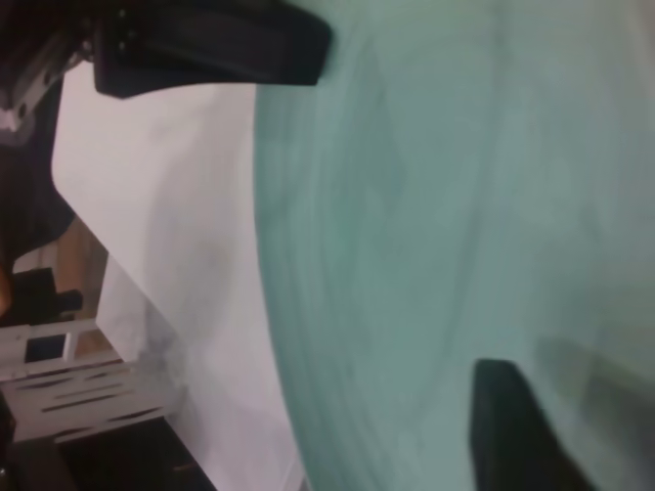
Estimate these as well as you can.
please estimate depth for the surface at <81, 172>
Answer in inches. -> 25.4
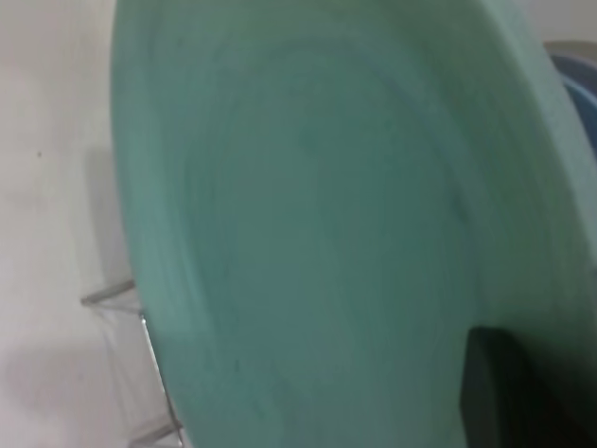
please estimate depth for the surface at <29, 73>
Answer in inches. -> 13.4
